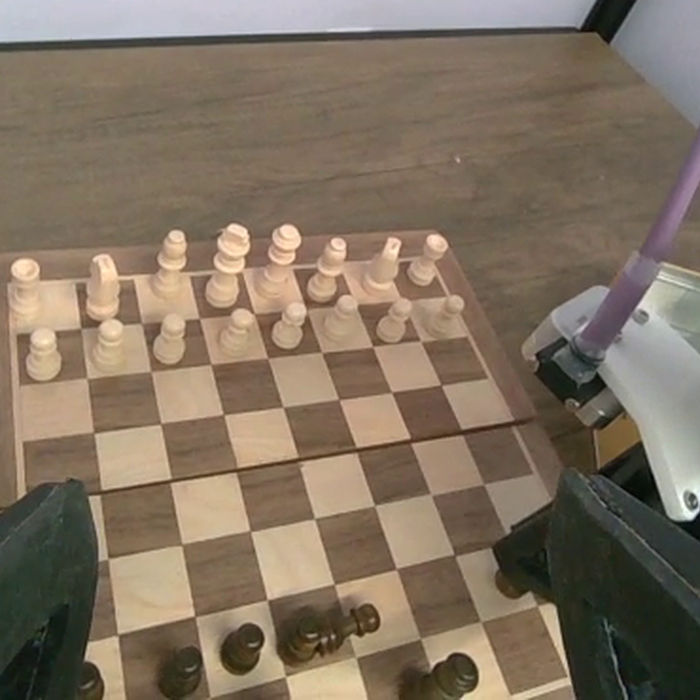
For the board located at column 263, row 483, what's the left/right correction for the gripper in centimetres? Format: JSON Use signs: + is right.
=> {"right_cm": -3}
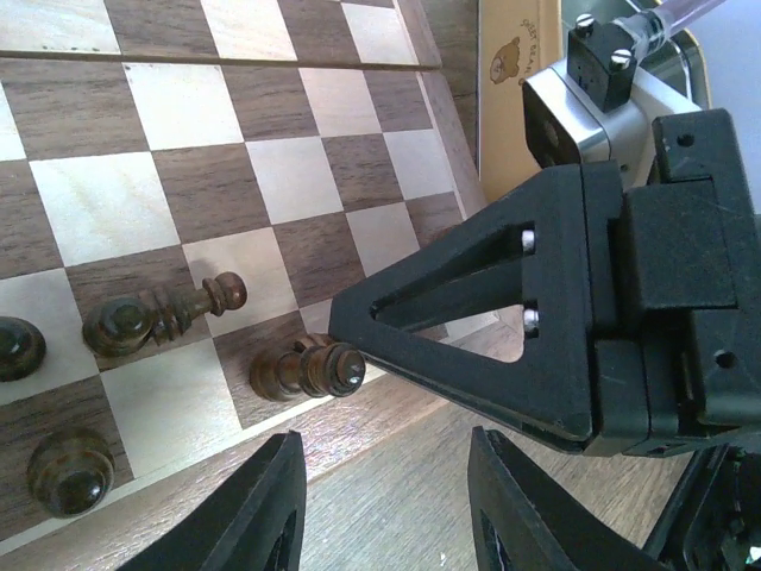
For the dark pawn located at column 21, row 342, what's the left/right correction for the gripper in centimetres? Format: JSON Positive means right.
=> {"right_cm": -7}
